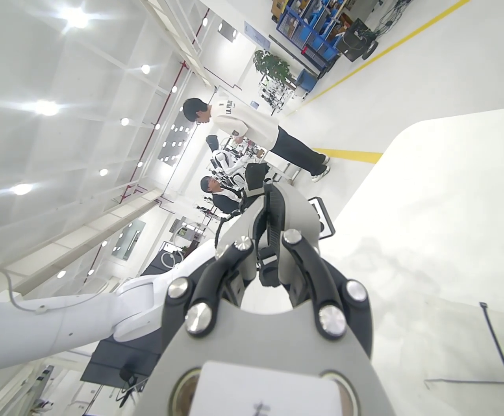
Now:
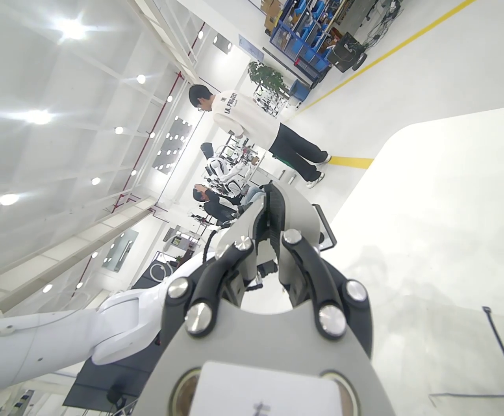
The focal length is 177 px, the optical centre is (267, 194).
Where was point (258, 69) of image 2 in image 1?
[263, 59]
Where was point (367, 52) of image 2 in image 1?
[378, 40]
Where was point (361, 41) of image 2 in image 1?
[372, 28]
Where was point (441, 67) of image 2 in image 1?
[455, 57]
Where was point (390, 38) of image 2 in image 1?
[402, 25]
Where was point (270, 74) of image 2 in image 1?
[276, 63]
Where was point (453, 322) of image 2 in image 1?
[450, 315]
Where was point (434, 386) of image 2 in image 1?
[429, 372]
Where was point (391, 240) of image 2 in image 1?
[394, 237]
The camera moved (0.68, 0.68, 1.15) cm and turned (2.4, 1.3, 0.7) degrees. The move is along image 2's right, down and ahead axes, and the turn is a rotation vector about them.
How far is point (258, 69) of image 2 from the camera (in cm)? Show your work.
Same point in image 1: (263, 59)
Lens distortion: small
Corrected for the turn = (263, 59) rotated by (-2.4, -1.3, -0.7) degrees = (258, 70)
Disparity in y = 70 - 69 = 1 px, too small to triangulate
Estimated depth ≈ 454.8 cm
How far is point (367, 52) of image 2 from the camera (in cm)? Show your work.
Same point in image 1: (378, 40)
Lens distortion: small
Corrected for the turn = (378, 40) rotated by (-2.4, -1.3, -0.7) degrees = (367, 53)
Disparity in y = 53 - 52 = 1 px, too small to triangulate
Estimated depth ≈ 277.1 cm
